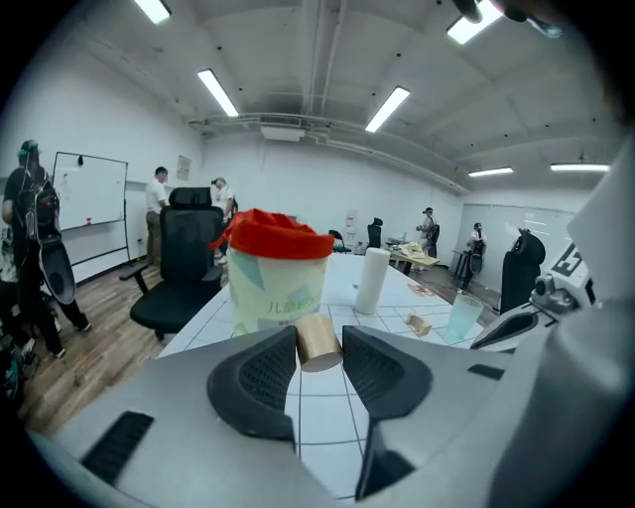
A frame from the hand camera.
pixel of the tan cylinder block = (317, 344)
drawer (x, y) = not in this picture
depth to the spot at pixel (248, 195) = 3.5 m
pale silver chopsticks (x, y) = not in the image
